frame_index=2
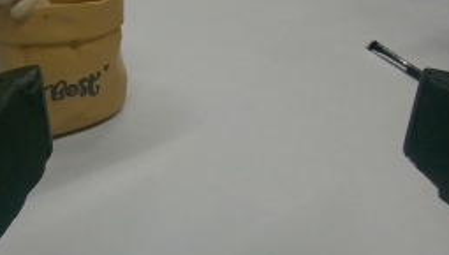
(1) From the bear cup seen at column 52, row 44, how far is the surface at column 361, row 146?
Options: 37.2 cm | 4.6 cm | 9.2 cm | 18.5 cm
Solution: 18.5 cm
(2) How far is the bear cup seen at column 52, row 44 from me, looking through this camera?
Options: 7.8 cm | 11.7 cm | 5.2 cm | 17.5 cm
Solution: 17.5 cm
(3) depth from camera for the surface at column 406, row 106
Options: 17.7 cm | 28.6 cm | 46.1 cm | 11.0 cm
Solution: 28.6 cm
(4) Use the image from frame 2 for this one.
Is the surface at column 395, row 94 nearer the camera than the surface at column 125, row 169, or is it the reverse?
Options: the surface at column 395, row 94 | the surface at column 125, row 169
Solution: the surface at column 125, row 169
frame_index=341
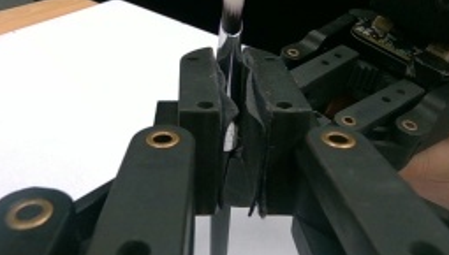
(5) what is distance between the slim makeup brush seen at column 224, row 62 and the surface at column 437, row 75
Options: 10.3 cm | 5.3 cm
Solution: 10.3 cm
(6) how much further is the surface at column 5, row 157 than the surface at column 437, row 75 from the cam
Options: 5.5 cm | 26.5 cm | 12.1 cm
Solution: 12.1 cm
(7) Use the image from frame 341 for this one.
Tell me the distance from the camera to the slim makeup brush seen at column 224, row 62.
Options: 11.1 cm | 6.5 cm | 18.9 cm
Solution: 11.1 cm
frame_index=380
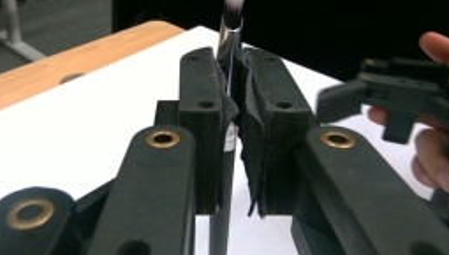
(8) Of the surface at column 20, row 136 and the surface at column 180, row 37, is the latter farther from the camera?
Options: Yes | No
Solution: Yes
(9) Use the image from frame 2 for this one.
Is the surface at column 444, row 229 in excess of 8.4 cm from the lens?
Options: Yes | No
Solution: Yes
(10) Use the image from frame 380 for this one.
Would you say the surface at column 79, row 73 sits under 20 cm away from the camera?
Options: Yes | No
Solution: No
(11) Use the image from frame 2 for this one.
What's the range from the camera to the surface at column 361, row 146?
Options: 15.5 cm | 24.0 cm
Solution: 24.0 cm
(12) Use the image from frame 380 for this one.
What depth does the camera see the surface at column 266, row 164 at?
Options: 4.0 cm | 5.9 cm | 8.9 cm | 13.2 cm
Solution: 8.9 cm
